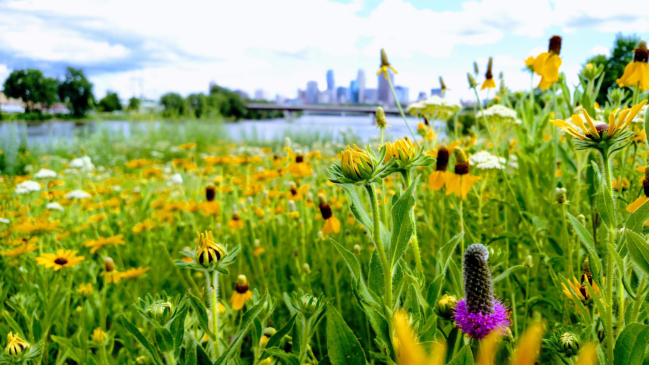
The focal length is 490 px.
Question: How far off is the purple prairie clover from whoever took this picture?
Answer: about 21.2 cm

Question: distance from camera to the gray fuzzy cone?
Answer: about 21.1 cm

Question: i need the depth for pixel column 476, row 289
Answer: about 21.2 cm

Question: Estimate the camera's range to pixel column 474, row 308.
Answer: about 21.4 cm

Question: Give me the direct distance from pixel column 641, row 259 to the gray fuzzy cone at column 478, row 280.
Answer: about 6.7 cm

